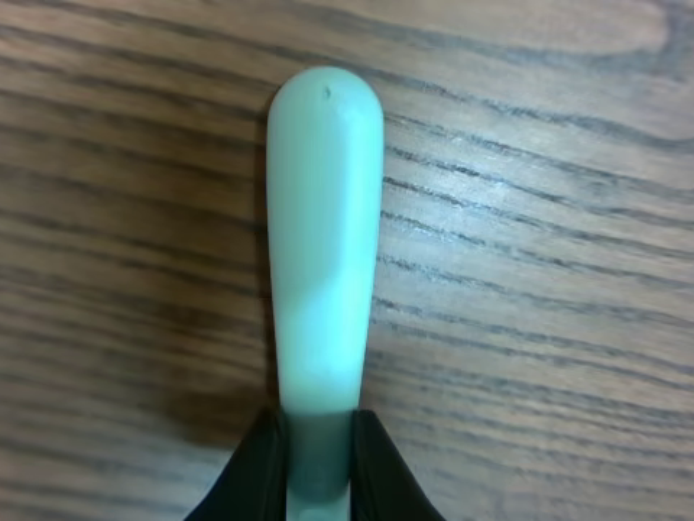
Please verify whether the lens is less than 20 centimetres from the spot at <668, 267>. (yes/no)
Yes.
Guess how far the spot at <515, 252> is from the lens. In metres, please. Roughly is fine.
Roughly 0.10 metres from the viewpoint.
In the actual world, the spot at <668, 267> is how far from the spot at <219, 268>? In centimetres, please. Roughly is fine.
Estimated: 10 centimetres.
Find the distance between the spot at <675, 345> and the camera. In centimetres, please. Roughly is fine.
The camera is 11 centimetres from the spot at <675, 345>.
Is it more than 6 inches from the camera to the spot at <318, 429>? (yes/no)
No.
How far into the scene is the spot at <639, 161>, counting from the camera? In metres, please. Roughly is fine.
Approximately 0.10 metres.
